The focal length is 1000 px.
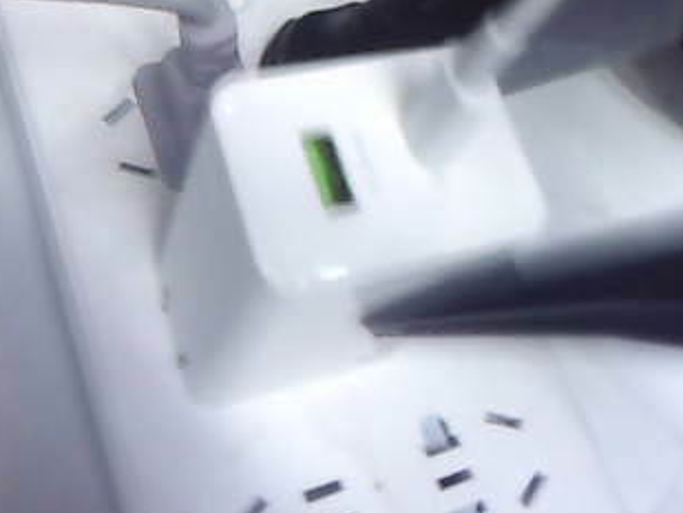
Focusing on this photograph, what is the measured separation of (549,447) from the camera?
19.9 centimetres

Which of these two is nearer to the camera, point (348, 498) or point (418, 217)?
point (418, 217)

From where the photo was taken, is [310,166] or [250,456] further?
[250,456]

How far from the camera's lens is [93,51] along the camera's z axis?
207mm

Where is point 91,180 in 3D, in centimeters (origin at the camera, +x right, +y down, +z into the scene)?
(-4.9, -1.5, 19.7)

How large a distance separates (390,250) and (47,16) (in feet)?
0.368

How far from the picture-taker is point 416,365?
0.646ft

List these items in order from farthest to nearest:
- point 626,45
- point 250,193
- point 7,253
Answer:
point 7,253 > point 626,45 > point 250,193

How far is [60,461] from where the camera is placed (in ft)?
0.671

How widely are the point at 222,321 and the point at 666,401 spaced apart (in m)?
0.139

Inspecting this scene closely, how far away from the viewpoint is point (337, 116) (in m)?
0.136

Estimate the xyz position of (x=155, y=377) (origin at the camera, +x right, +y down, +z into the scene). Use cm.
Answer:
(-3.4, 2.2, 18.6)

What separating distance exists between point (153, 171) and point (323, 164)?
0.247 feet

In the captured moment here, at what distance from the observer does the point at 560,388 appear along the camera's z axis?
20.3cm

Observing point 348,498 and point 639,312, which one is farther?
point 348,498

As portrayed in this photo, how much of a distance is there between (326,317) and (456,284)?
1.9 centimetres

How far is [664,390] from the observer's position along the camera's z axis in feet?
0.817

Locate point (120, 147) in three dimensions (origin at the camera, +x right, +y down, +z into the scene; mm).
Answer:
(-44, -22, 201)

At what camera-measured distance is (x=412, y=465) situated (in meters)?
0.191

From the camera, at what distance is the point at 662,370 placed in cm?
25.1

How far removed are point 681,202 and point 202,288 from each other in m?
0.160

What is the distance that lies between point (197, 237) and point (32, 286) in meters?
0.076

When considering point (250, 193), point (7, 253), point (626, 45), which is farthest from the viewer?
point (7, 253)
